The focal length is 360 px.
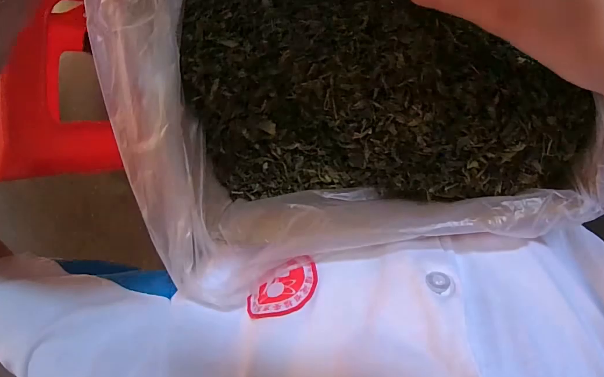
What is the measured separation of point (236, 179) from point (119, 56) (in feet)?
0.401

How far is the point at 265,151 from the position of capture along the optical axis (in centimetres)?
23.6

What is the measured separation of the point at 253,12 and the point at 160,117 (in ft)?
0.295

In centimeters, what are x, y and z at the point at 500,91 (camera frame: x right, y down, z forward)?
(10.7, -5.5, 17.0)

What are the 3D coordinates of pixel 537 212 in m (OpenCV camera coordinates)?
(0.132, 0.013, 0.170)

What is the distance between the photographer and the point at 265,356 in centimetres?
17.4

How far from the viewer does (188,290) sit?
0.672ft

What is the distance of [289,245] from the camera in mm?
200

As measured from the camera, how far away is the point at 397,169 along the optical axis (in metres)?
0.214

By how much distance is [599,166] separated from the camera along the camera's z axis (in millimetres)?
159

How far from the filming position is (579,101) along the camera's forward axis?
157 mm

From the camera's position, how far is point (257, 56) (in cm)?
21.3

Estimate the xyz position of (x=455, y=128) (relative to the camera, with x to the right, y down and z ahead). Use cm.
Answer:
(8.1, -3.3, 17.6)

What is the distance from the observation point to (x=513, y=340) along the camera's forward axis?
148mm
